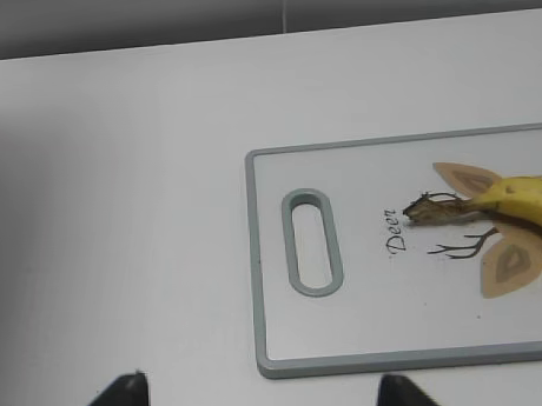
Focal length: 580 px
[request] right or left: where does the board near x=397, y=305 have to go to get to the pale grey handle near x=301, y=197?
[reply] left
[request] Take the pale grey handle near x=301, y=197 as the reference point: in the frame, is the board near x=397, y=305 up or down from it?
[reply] down
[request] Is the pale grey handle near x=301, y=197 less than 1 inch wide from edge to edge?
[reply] No
